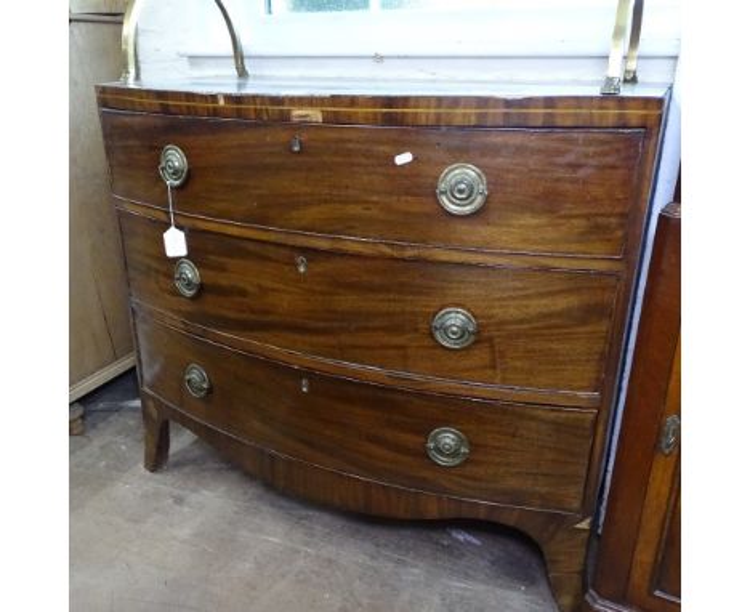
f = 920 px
Tell me how far into the scene the bottom drawer near (x=377, y=423) sits, measured from the camera. (Unit: m)
1.75m.
Tell me how far into the scene the string tag near (x=173, y=234) sits, measured from the camera. (Unit: m)
1.80m.
Tell me how far into the scene the middle drawer near (x=385, y=308) sits, measured from the camera. (Unit: m)
1.64m.
Tell me how far into the scene the top drawer near (x=390, y=193) sits, measured from the camera. (Unit: m)
1.55m.
Tell me how far into the scene pixel (x=141, y=526) sits, measured from the camera. (Unit: m)
2.09m.
Tell me how far into the scene pixel (x=600, y=117) sits, measured from the camera. (Unit: m)
1.43m.
Range to pixel (x=112, y=44) in m?
2.27m.
How far from the camera would you say pixel (x=492, y=32) is in m?
1.91m.
